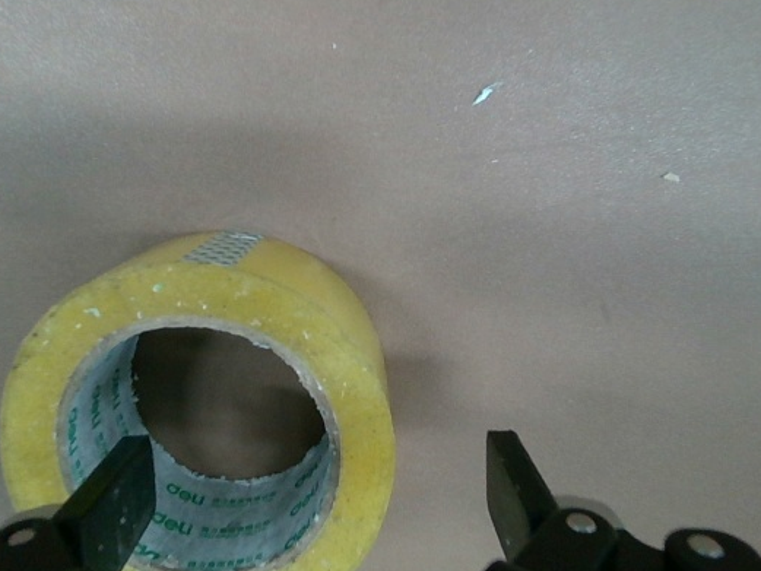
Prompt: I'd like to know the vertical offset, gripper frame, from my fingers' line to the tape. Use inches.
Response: Down by 0.7 in.

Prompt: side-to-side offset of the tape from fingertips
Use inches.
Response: Left by 0.2 in.

